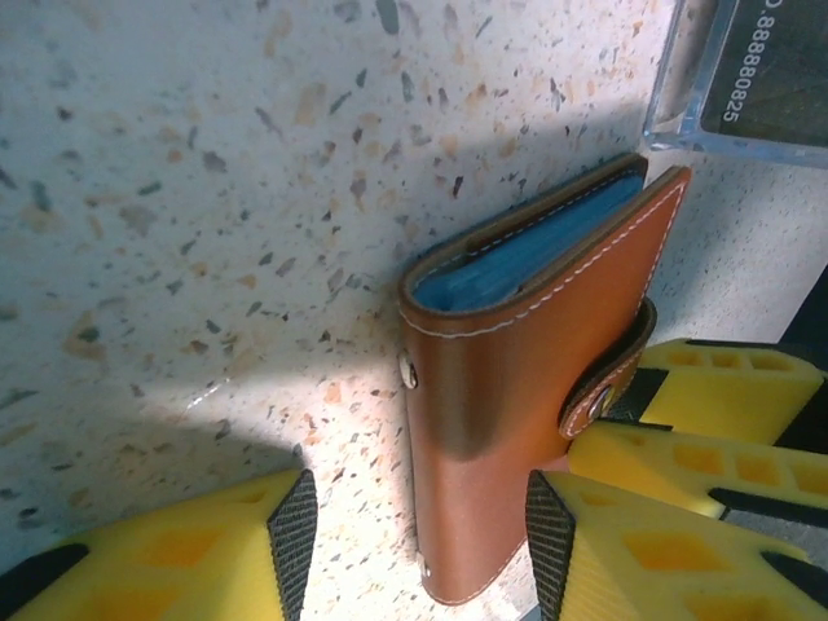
- So is the brown leather card holder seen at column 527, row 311 left of the fingers, or right of them?
- Easy: right.
- How much up or down, in end-effector terms, separates the jaws' aim from the brown leather card holder, in inches?
- A correction of 1.5 inches up.
